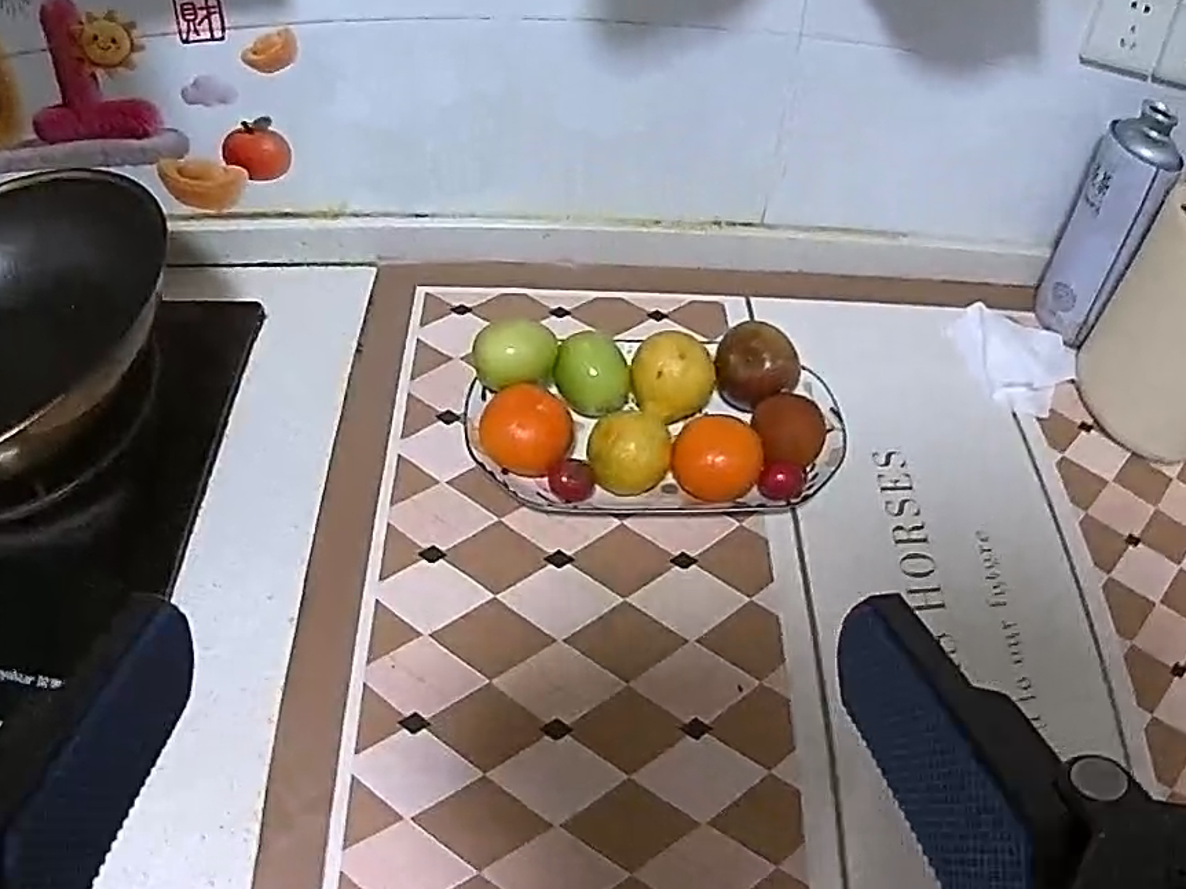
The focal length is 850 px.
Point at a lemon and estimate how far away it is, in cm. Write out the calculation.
Pixel: (626, 450)
Opposite edges: (629, 410), (629, 496)
Apparent size = 496 - 410 = 86 px
Real size ≈ 5.6 cm
Depth = focal length · real size / apparent size = 850 · 5.6 / 86 = 55.3 cm
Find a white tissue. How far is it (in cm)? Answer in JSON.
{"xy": [1002, 354], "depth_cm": 66.1}
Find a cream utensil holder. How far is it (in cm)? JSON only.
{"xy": [1181, 340], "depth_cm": 51.7}
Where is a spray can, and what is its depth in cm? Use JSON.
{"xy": [1108, 223], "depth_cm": 60.1}
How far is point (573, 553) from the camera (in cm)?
54.7
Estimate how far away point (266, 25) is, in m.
0.602
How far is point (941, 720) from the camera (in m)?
0.082
